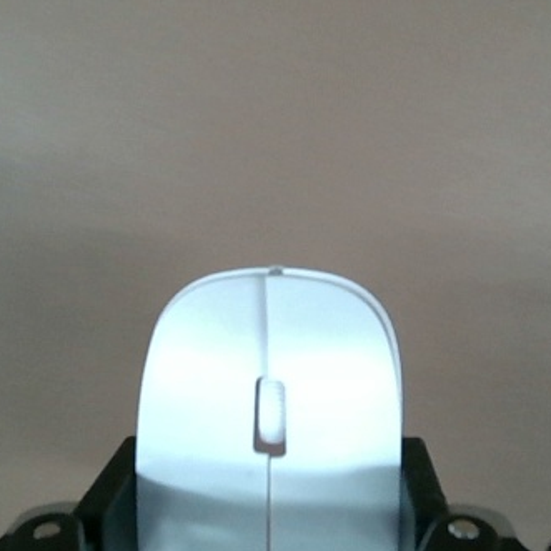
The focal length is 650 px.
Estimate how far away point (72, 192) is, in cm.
30.0
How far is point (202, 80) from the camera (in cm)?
29.6
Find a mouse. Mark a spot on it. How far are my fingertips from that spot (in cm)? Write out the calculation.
Where the fingertips would meet: pixel (272, 490), depth ≈ 16.4 cm
Mouse: pixel (268, 460), depth ≈ 13.1 cm
Ahead = object depth − fingertip depth = 13.1 − 16.4 = -3.3 cm
Right of the fingertips ≈ 0.1 cm
Down from the fingertips ≈ -1.9 cm
Straight-line distance = √(ahead² + right² + down²) = √((-3.3)² + 0.1² + (-1.9)²) = 3.8 cm
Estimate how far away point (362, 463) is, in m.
0.132
